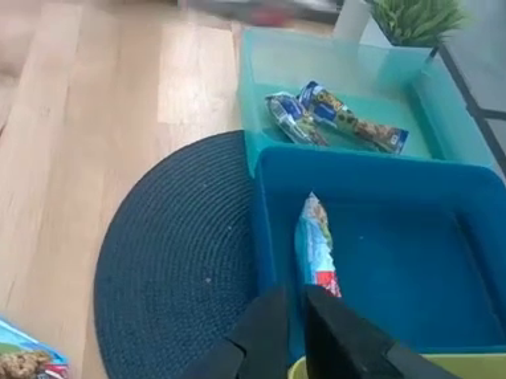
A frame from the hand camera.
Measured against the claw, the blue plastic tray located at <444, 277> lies right.
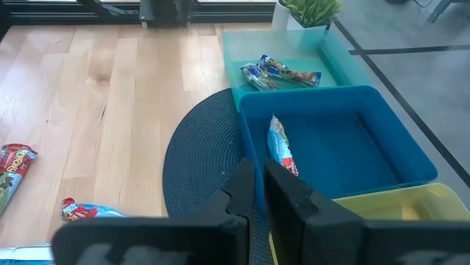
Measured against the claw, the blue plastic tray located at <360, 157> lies right.
